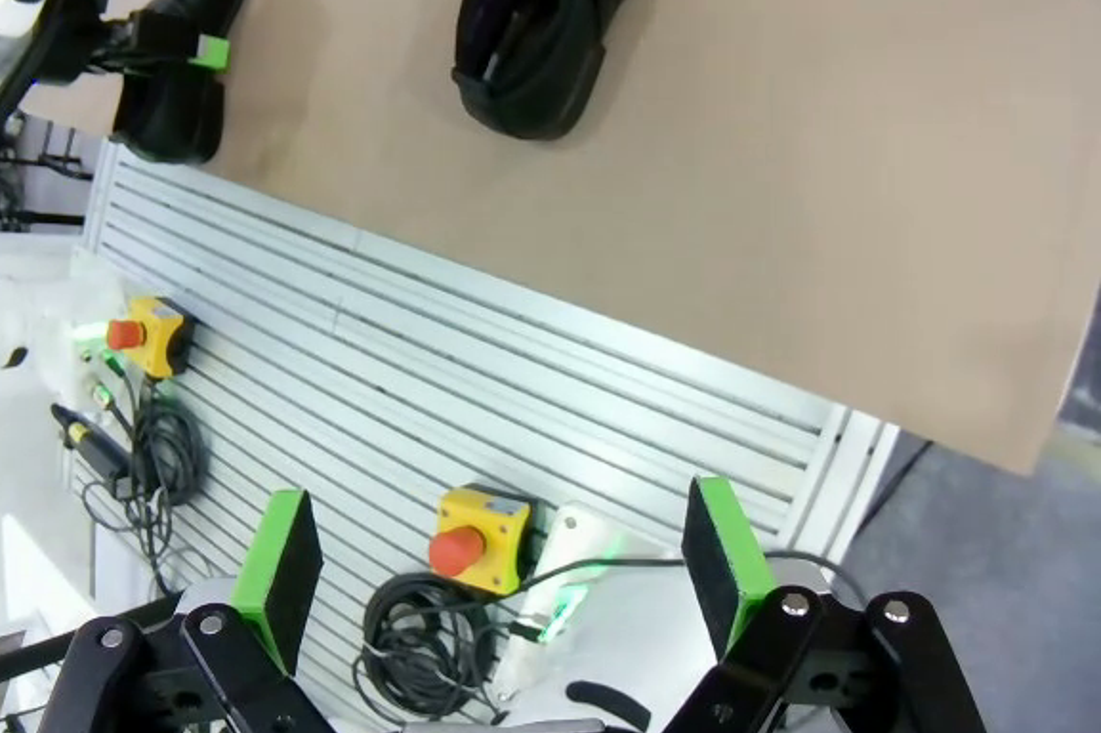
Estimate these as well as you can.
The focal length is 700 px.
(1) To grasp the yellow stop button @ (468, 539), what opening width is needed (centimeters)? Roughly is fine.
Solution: 7 centimeters
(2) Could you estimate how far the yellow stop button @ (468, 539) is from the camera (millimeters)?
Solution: 558 millimeters
